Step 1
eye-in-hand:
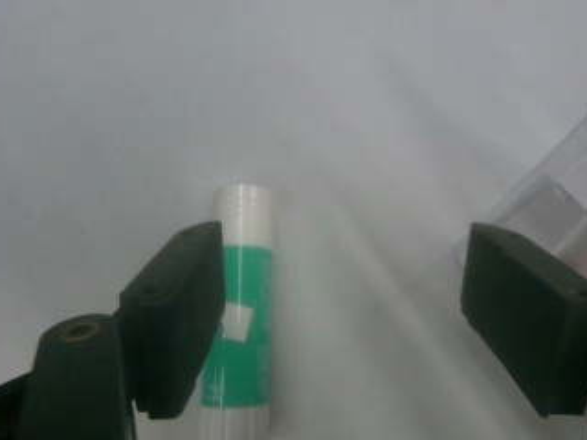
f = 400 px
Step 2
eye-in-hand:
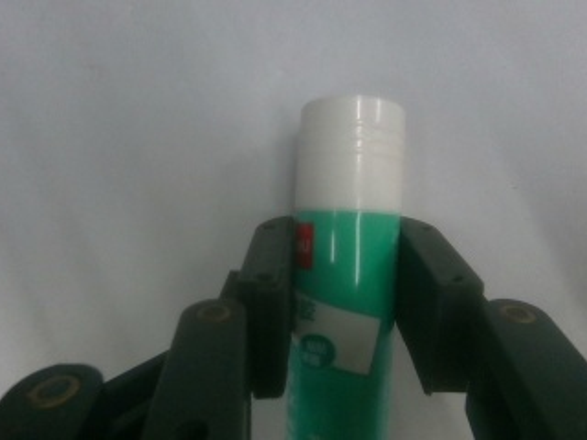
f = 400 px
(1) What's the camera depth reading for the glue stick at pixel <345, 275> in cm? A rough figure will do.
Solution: 7 cm
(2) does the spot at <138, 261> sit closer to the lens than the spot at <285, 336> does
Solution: No
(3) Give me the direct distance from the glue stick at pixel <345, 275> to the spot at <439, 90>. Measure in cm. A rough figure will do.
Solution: 7 cm
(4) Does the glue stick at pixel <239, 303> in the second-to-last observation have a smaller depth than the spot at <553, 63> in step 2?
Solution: No
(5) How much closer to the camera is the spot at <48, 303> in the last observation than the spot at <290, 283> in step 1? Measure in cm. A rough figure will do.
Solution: 6 cm
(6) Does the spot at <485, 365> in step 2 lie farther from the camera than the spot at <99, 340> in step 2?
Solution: No
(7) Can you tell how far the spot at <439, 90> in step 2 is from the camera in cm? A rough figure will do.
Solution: 11 cm
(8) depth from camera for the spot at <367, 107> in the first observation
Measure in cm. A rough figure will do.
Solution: 19 cm
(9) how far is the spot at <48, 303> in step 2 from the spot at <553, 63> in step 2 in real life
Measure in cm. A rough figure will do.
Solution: 16 cm
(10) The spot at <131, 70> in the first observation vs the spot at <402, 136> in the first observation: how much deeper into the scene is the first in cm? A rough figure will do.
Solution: 3 cm
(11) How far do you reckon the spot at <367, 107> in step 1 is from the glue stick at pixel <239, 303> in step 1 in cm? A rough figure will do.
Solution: 11 cm
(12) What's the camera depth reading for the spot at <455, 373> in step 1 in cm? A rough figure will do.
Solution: 15 cm
